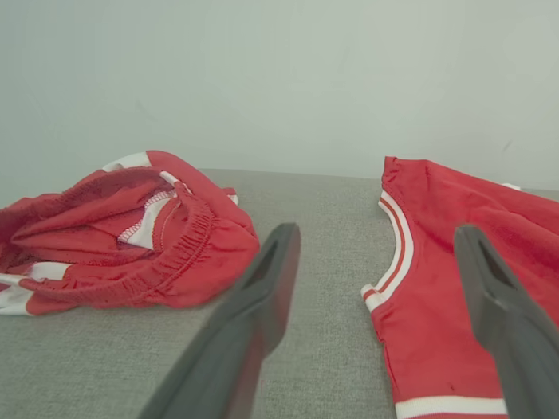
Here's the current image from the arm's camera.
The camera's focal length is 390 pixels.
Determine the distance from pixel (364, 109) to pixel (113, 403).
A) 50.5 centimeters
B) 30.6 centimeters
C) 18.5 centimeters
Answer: A)
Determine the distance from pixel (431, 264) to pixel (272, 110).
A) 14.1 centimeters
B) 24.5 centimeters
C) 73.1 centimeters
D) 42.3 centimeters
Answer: D)
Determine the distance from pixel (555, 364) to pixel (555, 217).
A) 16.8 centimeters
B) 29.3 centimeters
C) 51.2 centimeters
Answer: B)
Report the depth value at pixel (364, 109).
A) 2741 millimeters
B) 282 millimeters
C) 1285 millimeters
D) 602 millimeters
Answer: D)
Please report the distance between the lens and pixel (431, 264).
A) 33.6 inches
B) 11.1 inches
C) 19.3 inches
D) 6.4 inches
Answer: B)
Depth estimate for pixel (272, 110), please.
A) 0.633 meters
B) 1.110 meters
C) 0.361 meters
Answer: A)
